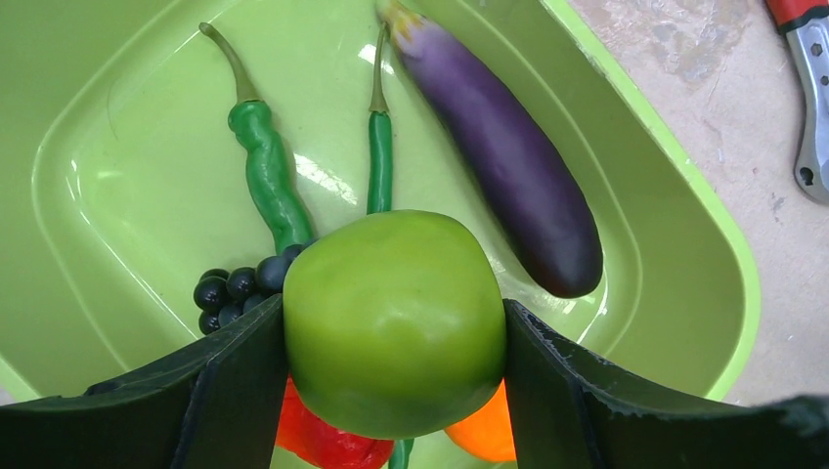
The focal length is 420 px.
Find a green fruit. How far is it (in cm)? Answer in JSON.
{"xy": [395, 324], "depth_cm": 11.0}
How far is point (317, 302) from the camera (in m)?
0.12
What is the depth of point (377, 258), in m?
0.12
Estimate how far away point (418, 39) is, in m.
0.23
